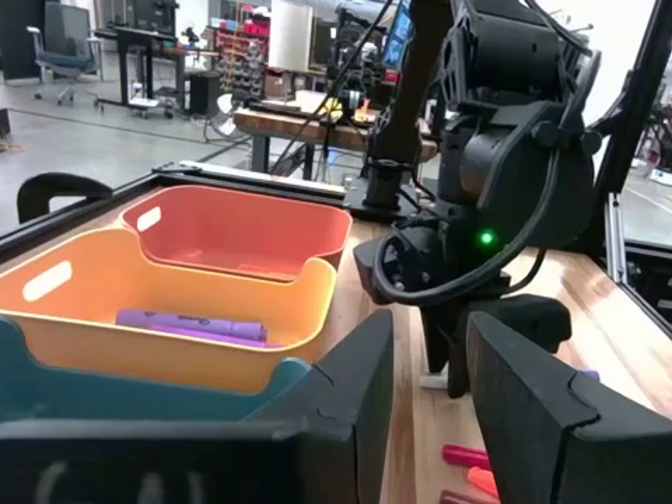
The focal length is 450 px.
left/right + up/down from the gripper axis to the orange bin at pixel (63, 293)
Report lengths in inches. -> Left: 10.6 in / down: 3.6 in
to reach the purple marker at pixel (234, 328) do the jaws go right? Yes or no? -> No
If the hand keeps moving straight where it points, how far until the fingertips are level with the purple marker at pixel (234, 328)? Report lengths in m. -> 0.231 m
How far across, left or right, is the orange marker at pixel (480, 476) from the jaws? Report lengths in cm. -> Right: 4.5 cm
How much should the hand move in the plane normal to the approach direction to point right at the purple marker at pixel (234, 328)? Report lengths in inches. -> Left: 5.7 in / down: 5.0 in
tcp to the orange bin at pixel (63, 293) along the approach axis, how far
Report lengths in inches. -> 8.6 in
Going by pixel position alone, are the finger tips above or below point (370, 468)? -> Above
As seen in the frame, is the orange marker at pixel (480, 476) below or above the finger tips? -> Below
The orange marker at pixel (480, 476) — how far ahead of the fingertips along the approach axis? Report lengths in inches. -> 5.5 in
